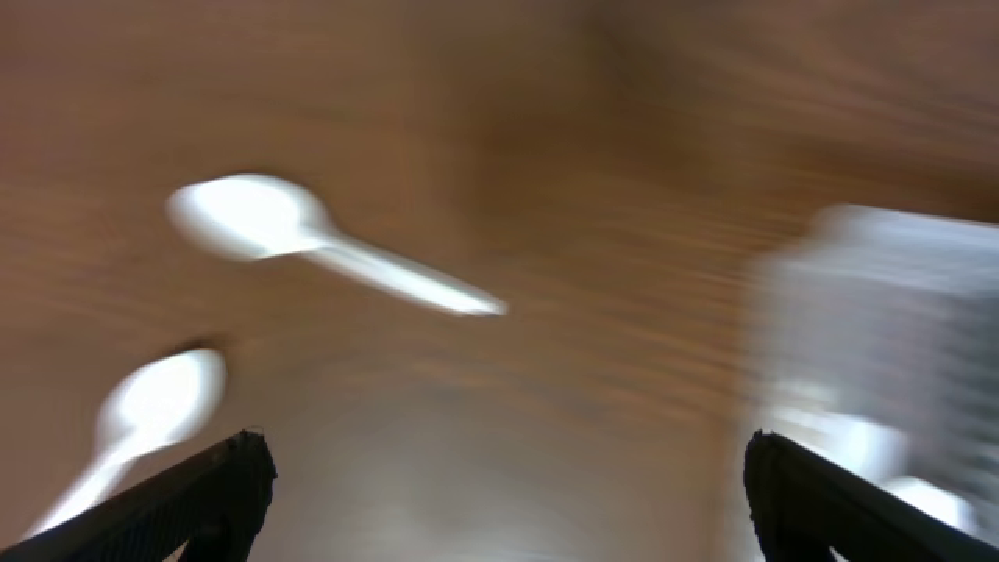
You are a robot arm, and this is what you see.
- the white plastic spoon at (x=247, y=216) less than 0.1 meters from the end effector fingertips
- no
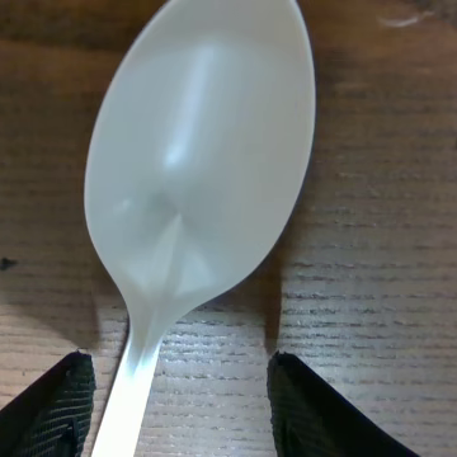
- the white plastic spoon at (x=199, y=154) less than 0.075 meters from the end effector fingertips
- yes
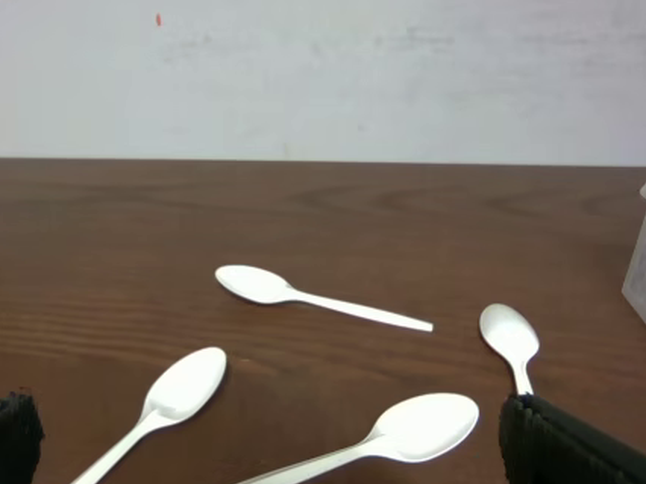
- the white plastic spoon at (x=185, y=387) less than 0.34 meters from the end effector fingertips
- yes
